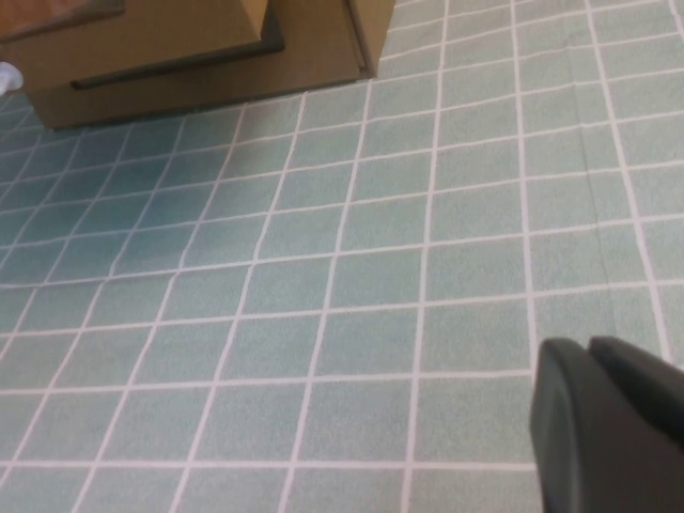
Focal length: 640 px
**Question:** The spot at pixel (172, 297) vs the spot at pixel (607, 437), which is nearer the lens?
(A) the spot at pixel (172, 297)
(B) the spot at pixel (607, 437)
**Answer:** (B)

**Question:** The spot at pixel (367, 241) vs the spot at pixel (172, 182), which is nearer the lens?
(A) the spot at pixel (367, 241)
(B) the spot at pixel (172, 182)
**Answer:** (A)

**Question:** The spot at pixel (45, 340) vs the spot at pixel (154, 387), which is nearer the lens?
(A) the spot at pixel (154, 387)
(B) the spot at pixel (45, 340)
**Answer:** (A)

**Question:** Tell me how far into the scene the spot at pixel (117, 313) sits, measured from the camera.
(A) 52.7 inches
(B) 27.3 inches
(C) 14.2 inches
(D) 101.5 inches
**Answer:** (C)

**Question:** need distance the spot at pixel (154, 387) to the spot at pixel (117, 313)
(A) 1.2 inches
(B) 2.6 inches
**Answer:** (B)

